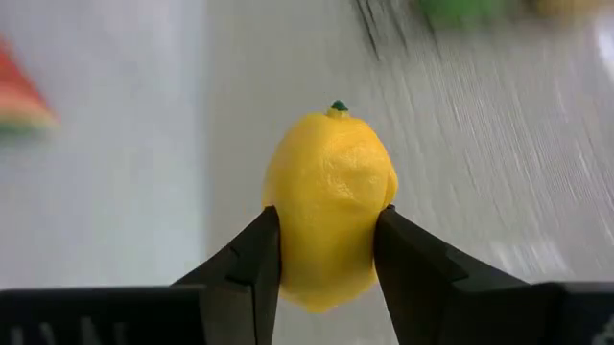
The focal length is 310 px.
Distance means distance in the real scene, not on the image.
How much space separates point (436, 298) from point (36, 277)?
26.7 centimetres

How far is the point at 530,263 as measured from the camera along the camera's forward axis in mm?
234

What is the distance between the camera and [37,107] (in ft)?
0.776

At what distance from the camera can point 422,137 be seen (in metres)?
0.258

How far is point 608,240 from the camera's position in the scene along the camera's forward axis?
242mm

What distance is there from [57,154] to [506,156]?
36.2cm

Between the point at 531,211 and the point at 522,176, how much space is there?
0.094ft

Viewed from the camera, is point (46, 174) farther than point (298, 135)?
Yes

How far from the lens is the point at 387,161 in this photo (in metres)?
0.103

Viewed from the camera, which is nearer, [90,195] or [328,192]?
[328,192]

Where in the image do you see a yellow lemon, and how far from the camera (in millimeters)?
[331, 203], 96 millimeters

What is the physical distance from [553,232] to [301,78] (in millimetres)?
237

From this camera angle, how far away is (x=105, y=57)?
10.46 inches

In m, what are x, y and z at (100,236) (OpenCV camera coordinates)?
(-0.149, 0.049, 0.225)

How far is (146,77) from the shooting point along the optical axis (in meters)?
0.262

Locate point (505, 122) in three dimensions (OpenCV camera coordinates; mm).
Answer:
(173, -41, 267)

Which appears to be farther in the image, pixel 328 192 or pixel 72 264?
pixel 72 264

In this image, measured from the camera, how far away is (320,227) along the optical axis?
0.313 ft
